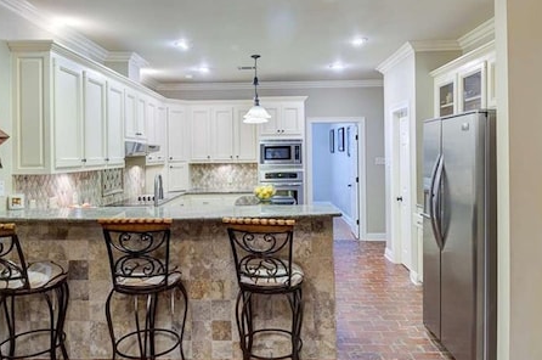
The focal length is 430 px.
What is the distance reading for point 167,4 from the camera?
341 centimetres

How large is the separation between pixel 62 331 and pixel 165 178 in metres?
3.53

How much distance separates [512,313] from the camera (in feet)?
8.66

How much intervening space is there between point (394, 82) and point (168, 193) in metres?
3.59

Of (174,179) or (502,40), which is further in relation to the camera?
(174,179)

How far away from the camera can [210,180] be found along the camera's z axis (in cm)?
733

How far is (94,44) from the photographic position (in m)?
4.63

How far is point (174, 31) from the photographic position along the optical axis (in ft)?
13.7

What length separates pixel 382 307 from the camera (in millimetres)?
4324

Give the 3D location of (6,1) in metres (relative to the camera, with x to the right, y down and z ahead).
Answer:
(-1.98, -1.34, 3.13)

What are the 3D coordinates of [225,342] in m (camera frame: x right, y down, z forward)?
(-0.34, 1.18, 3.26)

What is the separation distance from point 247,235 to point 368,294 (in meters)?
2.15

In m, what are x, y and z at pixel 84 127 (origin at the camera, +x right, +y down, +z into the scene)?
(-1.64, -0.47, 3.75)

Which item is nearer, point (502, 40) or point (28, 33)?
point (502, 40)

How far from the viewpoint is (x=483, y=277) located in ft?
9.17

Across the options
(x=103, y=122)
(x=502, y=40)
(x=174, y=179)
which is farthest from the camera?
(x=174, y=179)

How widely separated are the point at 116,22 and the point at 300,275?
279 centimetres

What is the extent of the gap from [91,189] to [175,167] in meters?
2.24

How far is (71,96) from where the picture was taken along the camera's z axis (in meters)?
3.54

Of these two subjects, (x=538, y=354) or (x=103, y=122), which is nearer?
(x=538, y=354)

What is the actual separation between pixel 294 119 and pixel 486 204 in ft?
14.6

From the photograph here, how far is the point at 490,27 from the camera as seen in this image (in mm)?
4144

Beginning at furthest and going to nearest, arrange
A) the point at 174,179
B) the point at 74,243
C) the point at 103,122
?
1. the point at 174,179
2. the point at 103,122
3. the point at 74,243
